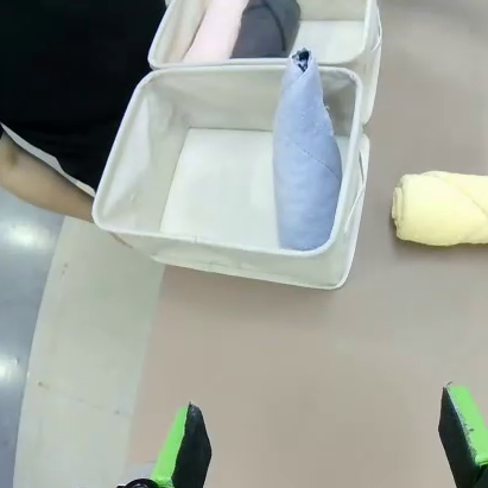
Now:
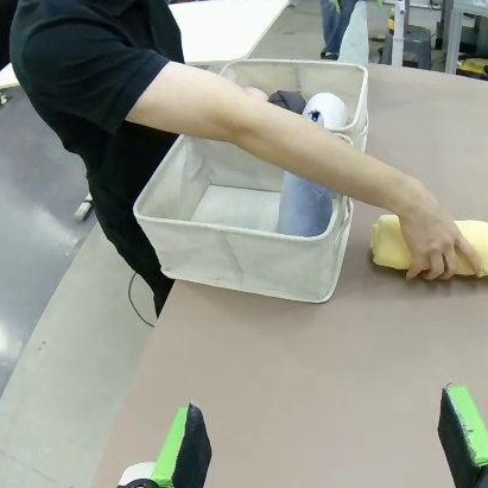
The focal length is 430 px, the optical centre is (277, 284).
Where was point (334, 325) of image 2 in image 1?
[349, 317]
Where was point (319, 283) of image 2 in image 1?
[330, 274]
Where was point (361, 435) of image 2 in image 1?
[380, 447]
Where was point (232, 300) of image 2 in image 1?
[230, 290]
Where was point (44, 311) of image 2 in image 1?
[61, 232]
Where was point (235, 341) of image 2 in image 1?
[239, 341]
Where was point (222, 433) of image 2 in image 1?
[236, 447]
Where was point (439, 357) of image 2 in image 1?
[471, 355]
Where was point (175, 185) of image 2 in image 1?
[141, 157]
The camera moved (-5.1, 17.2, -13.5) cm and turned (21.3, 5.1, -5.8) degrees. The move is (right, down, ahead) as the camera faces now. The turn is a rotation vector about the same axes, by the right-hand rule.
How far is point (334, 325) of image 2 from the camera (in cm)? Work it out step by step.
In image 1: (349, 317)
Lens distortion: small
Without the rotation = (349, 317) rotated by (-21.3, -5.1, 5.8) degrees = (303, 495)
Parallax in y = 495 - 325 = 170 px
Pixels from centre = 495 - 284 = 211 px
Depth = (focal length * move down - pixels from centre * move ahead) / parallax = (430 * 17.2 - 211 * (-13.5)) / 170 = (7396 - (-2848.5)) / 170 = 10244.5 / 170 = 60.3 cm
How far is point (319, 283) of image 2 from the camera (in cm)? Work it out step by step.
In image 1: (330, 274)
Lens distortion: small
Without the rotation = (330, 274) rotated by (-21.3, -5.1, 5.8) degrees = (286, 443)
Parallax in y = 443 - 283 = 160 px
Pixels from centre = 443 - 284 = 159 px
Depth = (focal length * move down - pixels from centre * move ahead) / parallax = (430 * 17.2 - 159 * (-13.5)) / 160 = (7396 - (-2146.5)) / 160 = 9542.5 / 160 = 59.6 cm
